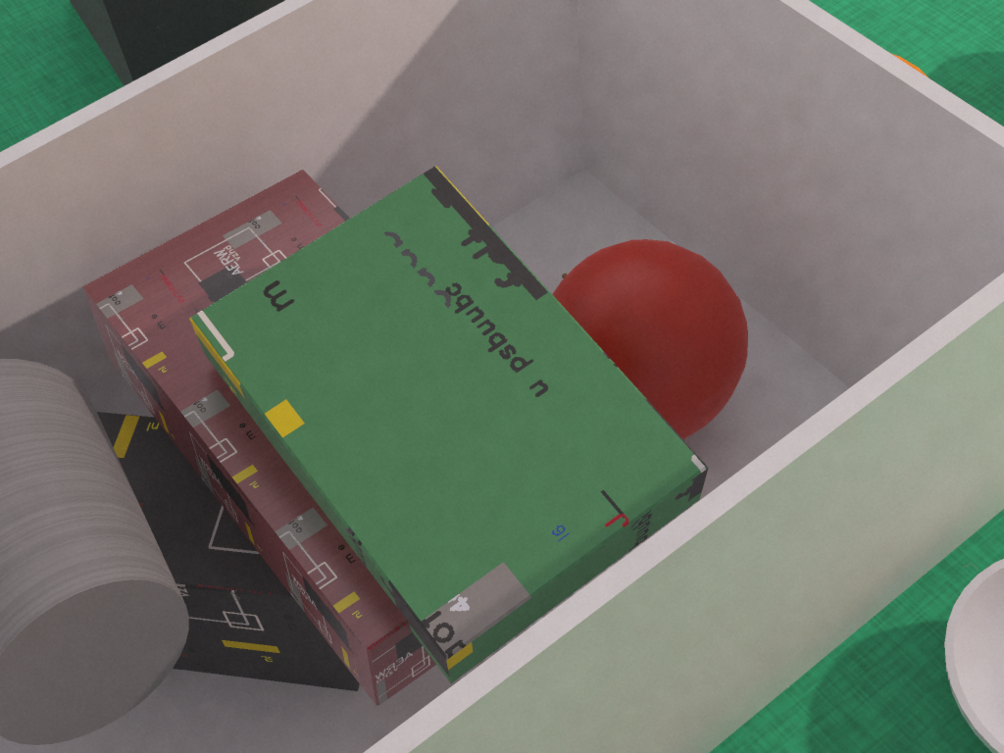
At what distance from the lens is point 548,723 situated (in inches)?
15.13

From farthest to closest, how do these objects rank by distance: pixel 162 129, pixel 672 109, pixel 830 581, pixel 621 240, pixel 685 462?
pixel 621 240 > pixel 672 109 > pixel 162 129 > pixel 830 581 > pixel 685 462

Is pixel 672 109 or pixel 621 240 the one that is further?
pixel 621 240

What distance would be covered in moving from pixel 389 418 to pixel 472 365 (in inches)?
1.21

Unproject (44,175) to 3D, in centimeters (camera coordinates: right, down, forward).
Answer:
(-15.7, -6.9, 48.3)

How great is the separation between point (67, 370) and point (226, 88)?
5.06 inches

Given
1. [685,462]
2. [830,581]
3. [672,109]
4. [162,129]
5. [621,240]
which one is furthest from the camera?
[621,240]

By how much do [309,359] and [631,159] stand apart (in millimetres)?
249

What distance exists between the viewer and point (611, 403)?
43.1 centimetres

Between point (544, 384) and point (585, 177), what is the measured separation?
0.865ft

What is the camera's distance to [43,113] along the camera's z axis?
0.74m

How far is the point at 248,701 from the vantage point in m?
0.53

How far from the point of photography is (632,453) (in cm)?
42.3

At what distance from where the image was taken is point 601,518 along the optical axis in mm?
414

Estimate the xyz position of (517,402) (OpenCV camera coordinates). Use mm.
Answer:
(5, 8, 432)

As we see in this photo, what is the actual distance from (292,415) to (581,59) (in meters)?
0.27

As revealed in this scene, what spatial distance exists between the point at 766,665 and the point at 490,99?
26.8 cm

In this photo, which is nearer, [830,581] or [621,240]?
[830,581]

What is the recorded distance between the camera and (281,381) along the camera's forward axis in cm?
43.7

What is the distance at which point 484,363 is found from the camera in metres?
0.44

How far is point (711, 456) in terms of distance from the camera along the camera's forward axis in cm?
57.8

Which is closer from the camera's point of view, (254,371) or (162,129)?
(254,371)

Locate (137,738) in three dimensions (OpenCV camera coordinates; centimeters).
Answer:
(-13.5, 13.5, 52.4)
